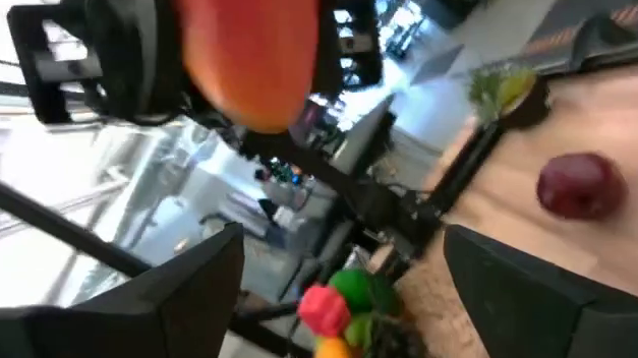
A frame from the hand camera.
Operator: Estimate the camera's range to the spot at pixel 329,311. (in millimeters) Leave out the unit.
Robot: 481
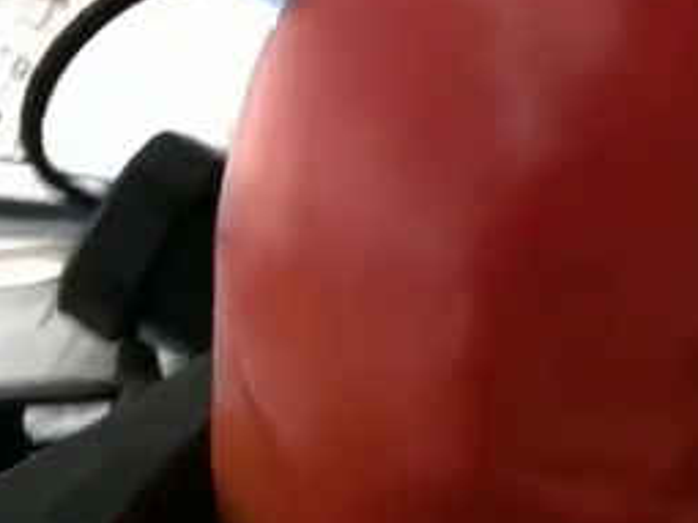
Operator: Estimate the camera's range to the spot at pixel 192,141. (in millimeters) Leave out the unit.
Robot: 244
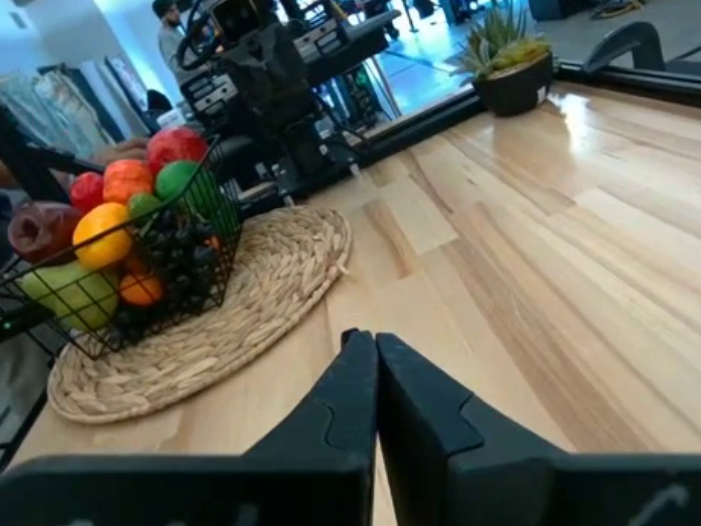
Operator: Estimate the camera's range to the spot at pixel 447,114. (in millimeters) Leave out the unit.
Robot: 725
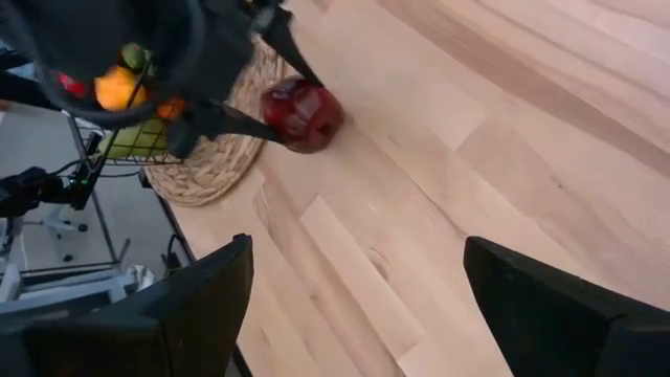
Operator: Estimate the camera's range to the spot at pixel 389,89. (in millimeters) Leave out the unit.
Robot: 362
